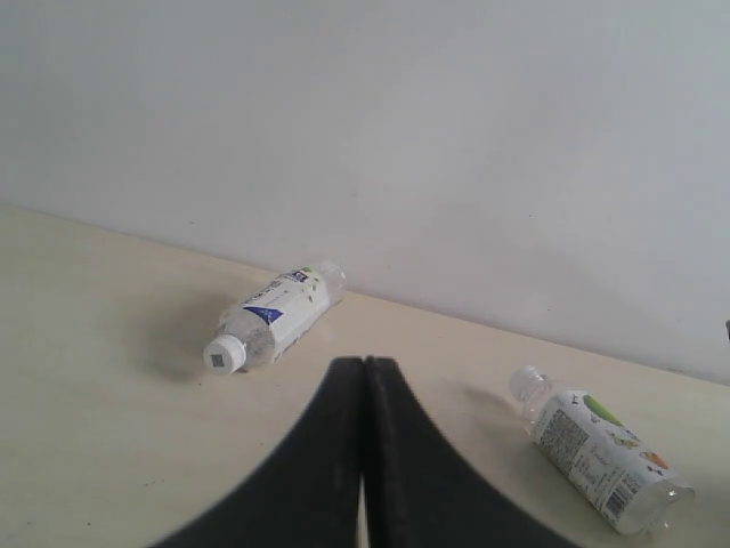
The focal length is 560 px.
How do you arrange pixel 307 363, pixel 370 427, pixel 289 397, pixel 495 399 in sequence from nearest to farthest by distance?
pixel 370 427, pixel 289 397, pixel 307 363, pixel 495 399

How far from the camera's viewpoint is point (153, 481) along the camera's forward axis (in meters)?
0.364

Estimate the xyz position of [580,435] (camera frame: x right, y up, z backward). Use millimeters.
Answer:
(194, -166, -505)

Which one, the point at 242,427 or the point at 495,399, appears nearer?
the point at 242,427

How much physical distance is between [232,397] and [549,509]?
27.9cm

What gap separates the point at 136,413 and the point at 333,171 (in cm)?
34.3

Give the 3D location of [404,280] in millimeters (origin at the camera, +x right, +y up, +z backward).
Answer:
(55, -41, -733)

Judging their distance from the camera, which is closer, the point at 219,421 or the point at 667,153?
the point at 219,421

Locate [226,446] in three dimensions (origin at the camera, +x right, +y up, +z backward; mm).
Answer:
(-99, -144, -410)

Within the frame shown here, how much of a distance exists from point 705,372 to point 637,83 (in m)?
0.499

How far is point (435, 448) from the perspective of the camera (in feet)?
0.268

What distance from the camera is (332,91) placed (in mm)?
608

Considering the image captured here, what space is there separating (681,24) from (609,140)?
14.2 cm

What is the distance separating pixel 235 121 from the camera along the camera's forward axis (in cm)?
60.8

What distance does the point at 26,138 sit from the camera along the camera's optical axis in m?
0.587

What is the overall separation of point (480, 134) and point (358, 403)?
1.965 ft

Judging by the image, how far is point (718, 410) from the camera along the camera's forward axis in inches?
31.10

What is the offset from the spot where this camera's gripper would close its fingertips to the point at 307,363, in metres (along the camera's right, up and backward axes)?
(-0.055, -0.080, -0.425)

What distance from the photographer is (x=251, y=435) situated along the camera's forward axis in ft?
1.410

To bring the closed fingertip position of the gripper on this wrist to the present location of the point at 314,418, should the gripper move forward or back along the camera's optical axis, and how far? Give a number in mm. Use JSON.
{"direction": "back", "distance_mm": 30}

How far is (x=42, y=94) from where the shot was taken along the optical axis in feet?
1.869

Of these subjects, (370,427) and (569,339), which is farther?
(569,339)

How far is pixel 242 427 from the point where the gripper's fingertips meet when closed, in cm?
34.5

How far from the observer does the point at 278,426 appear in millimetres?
449

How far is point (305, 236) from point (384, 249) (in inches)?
4.04

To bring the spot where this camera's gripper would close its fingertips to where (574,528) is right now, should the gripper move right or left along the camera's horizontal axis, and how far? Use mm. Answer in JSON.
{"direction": "right", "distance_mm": 171}

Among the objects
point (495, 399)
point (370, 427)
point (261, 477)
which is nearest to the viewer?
point (261, 477)
